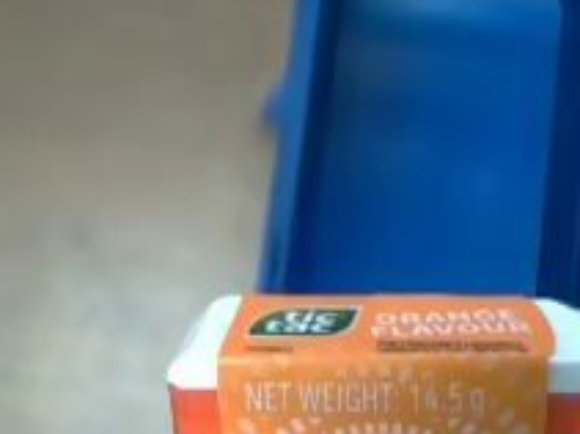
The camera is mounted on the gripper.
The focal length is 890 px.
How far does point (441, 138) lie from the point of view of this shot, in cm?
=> 31.3 cm
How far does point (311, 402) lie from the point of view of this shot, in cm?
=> 7.2 cm
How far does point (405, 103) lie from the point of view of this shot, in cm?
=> 31.6 cm
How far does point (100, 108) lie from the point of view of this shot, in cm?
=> 32.8 cm
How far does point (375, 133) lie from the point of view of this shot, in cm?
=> 31.5 cm
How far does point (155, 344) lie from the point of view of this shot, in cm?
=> 31.7 cm
